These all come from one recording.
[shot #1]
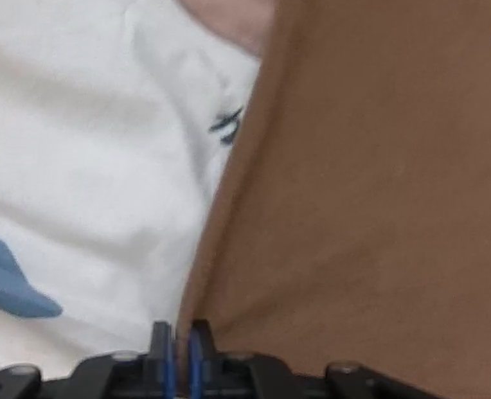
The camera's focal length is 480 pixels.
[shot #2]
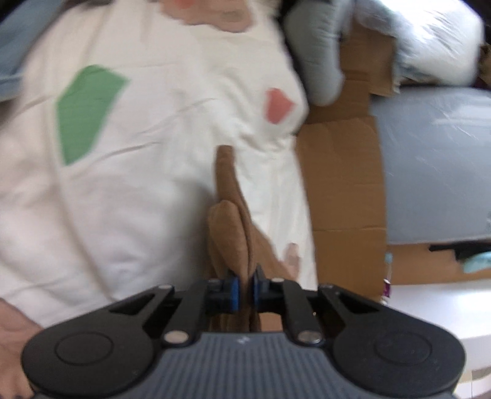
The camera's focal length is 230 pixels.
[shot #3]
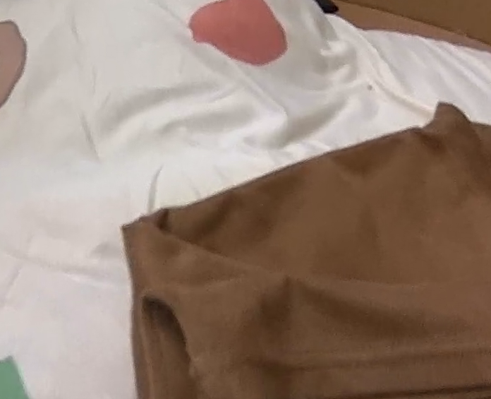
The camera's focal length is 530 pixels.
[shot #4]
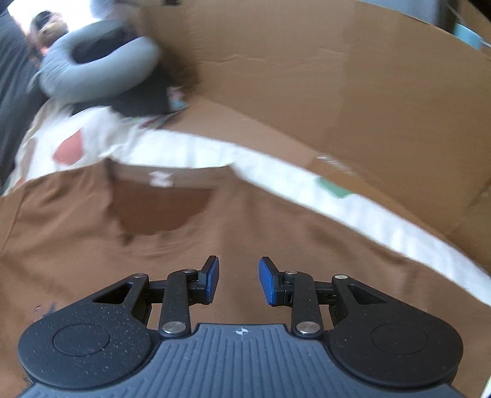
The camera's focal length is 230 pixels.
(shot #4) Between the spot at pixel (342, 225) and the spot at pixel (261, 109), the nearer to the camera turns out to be the spot at pixel (342, 225).
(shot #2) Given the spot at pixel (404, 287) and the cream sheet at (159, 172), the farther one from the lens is the spot at pixel (404, 287).
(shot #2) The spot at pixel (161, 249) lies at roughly 0.186 m from the camera.
